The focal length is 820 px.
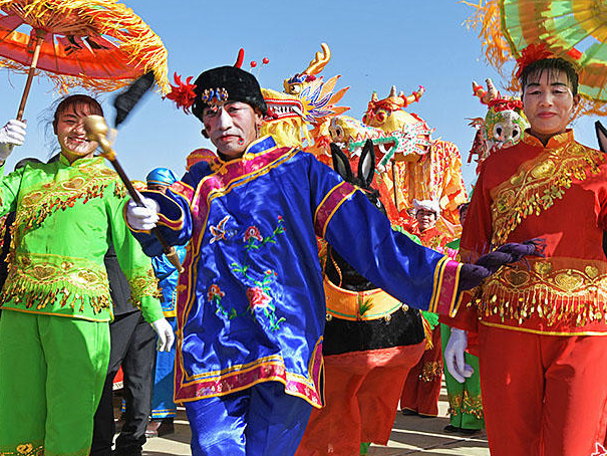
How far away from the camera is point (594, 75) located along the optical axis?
3.65m

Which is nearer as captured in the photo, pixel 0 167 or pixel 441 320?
pixel 441 320

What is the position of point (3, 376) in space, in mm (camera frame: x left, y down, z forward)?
(1364, 671, 3866)

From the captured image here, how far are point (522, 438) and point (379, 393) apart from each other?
1.33 m

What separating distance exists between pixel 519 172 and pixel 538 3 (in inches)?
30.1

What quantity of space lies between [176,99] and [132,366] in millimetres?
2859

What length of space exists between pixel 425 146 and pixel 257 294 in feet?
13.7

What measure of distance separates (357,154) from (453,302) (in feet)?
10.0

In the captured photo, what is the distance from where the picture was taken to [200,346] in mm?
2841

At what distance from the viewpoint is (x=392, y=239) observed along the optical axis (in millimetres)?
2970

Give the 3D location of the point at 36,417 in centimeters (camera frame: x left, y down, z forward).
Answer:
(121, 86, 385)

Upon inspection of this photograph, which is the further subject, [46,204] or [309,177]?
[46,204]

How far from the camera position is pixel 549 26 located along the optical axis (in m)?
3.45

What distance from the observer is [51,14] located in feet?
12.5

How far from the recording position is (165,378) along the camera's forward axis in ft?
21.7

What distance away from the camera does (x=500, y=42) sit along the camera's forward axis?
142 inches

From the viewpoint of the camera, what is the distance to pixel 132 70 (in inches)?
166

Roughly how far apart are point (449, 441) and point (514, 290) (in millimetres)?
3339

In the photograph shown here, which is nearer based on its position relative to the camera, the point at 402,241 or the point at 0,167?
the point at 402,241

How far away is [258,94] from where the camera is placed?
323cm

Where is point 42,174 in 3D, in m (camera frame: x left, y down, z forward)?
(1.26, -0.26, 4.04)
